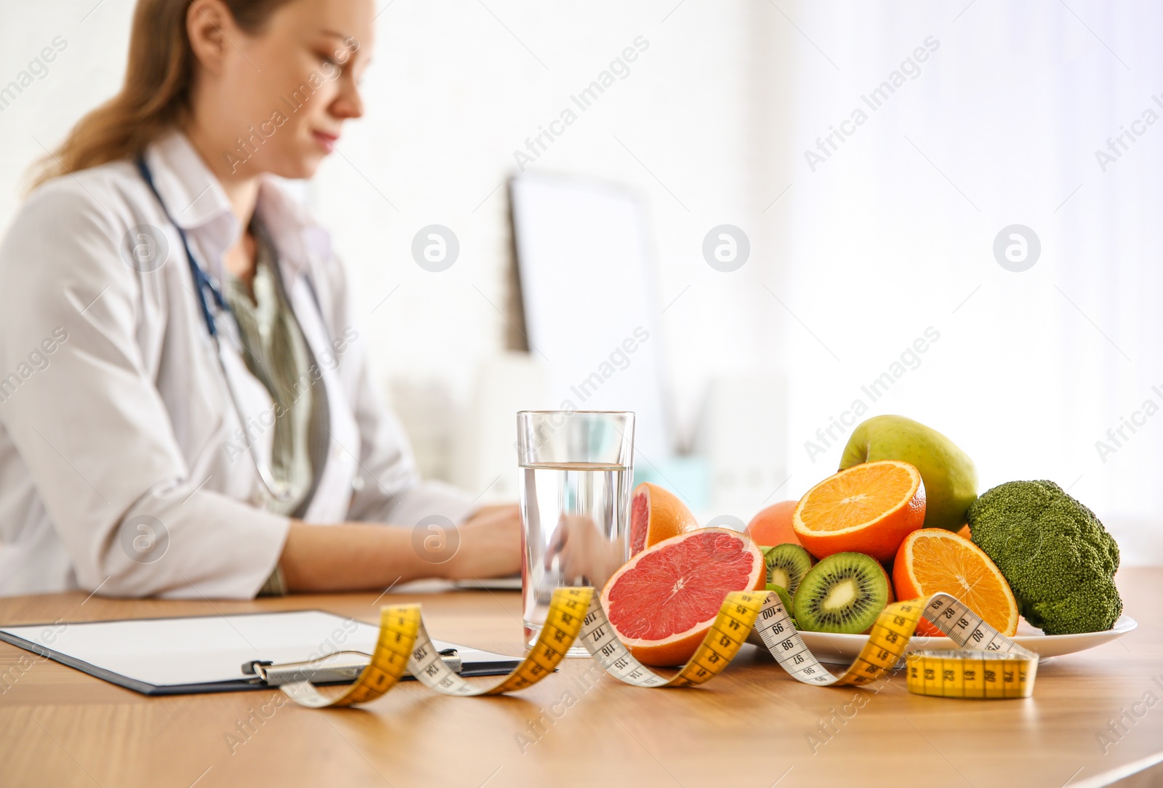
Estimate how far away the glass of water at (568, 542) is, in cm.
80.2
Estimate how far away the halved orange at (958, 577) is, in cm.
77.8
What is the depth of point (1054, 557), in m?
0.792
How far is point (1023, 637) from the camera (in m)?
0.751
